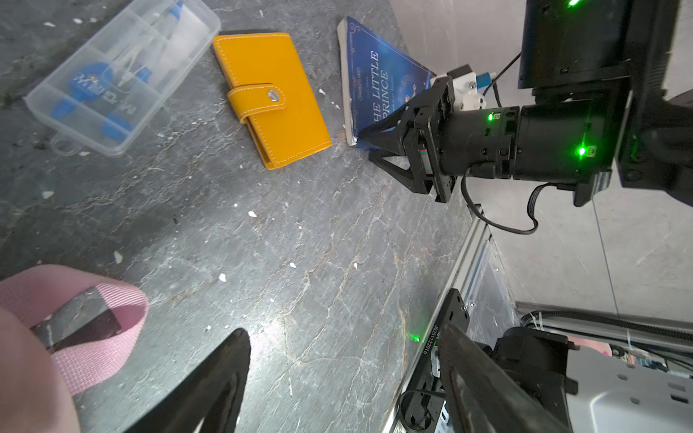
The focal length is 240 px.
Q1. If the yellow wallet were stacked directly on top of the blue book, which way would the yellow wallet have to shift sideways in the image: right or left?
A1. right

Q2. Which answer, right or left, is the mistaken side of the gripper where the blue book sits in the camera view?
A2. left

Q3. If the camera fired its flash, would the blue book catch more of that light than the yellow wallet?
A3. no

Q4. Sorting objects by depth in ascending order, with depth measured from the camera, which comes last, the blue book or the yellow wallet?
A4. the blue book

